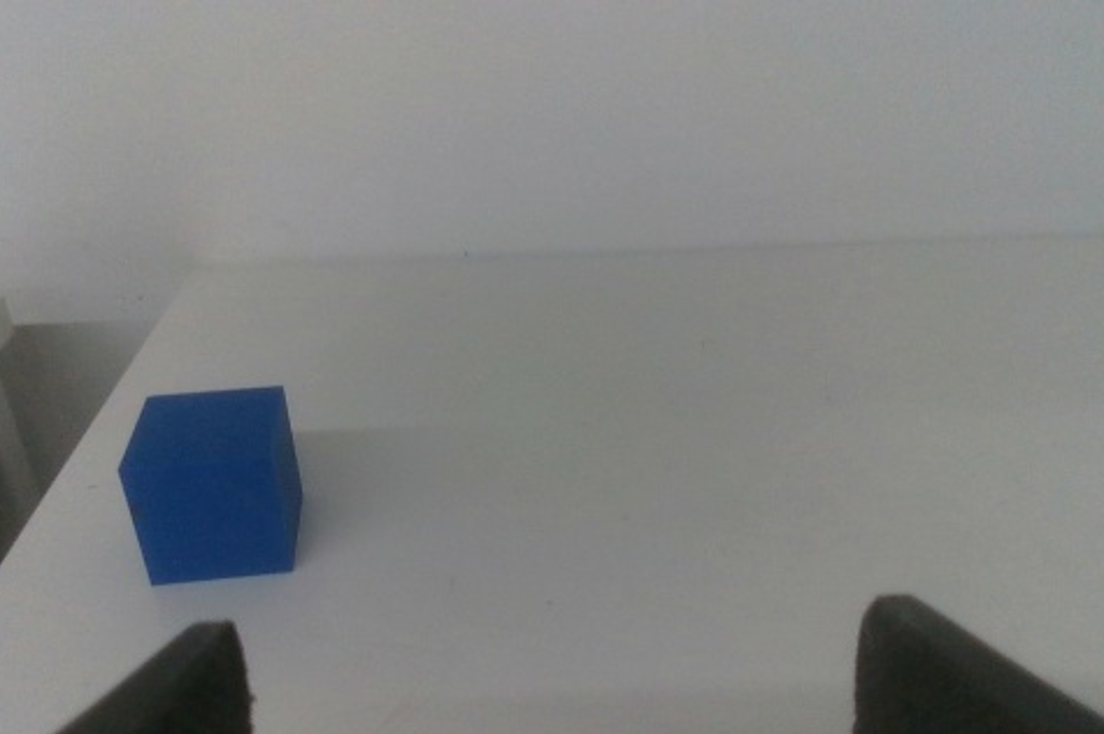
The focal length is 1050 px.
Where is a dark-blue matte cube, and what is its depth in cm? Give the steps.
Position in the image: (212, 484)
Opposite edges: (202, 393), (219, 576)
Size in pixels = √((219 - 202)² + (576 - 393)²) = 184 px
True size ≈ 6.9 cm
Depth = focal length × true size / size in pixels = 1050 × 6.9 / 184 = 39.4 cm
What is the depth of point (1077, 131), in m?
0.590
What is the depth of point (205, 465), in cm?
36.1
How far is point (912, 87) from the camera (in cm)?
58.0
